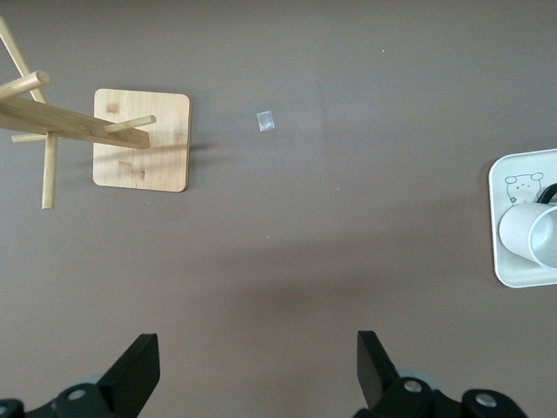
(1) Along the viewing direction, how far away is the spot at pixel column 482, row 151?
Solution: 53.8 centimetres
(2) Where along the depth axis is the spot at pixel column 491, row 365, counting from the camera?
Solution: 57.6 centimetres
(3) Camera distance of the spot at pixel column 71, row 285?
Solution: 59.9 centimetres
